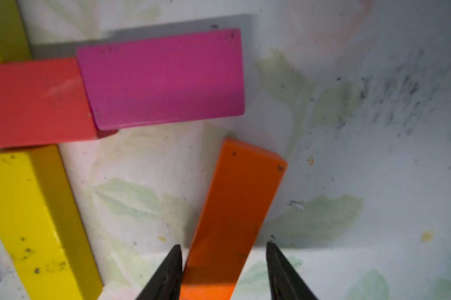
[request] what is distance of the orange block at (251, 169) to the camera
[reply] 2.8 inches
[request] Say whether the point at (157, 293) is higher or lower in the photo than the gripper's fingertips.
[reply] Lower
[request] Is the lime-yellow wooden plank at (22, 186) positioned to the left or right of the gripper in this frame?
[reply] Left
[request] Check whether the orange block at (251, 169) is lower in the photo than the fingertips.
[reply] No
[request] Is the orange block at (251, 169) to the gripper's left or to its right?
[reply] Right
